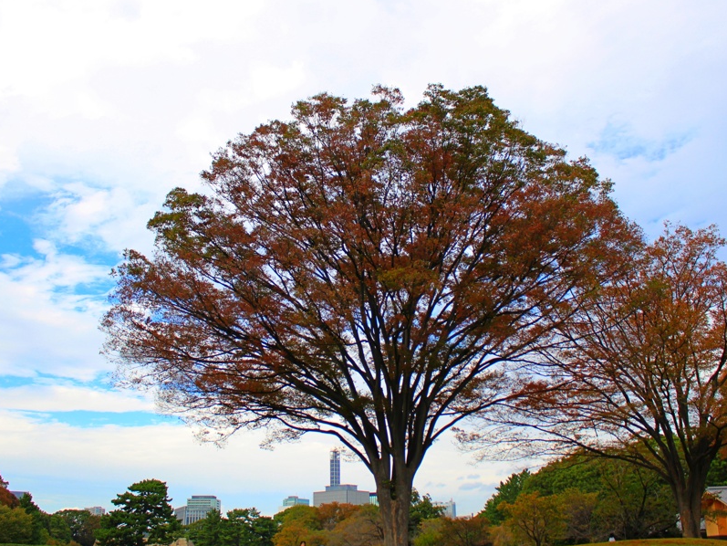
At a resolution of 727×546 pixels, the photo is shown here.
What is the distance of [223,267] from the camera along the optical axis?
43.7 feet

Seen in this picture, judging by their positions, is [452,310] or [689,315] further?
[689,315]

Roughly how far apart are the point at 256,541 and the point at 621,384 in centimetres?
4040

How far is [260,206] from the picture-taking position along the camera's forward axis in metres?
14.6

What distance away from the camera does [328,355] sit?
13838mm

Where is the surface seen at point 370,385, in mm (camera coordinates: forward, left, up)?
(14236, -167, -2613)

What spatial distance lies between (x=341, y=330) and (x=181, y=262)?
12.5 feet

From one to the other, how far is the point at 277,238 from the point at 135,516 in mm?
32450

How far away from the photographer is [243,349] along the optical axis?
538 inches

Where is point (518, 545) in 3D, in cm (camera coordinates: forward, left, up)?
(3069, -777, -1365)

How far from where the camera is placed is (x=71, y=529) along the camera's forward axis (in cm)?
7166

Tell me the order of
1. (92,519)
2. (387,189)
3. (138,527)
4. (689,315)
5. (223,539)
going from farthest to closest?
(92,519), (223,539), (138,527), (689,315), (387,189)

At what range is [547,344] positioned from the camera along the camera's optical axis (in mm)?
14196

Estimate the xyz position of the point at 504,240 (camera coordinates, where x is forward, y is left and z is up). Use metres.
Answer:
(13.47, -3.11, 0.72)

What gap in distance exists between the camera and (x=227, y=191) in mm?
14893

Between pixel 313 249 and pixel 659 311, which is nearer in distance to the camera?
pixel 313 249

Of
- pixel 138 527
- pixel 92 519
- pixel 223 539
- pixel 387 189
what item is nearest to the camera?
pixel 387 189

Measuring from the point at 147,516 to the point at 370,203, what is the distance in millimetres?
33819

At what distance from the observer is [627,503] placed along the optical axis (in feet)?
94.9

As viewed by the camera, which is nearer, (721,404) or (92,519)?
(721,404)

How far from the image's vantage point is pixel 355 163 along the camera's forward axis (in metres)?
14.1

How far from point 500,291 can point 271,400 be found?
6.11 meters

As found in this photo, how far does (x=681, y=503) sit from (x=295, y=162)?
15.2m
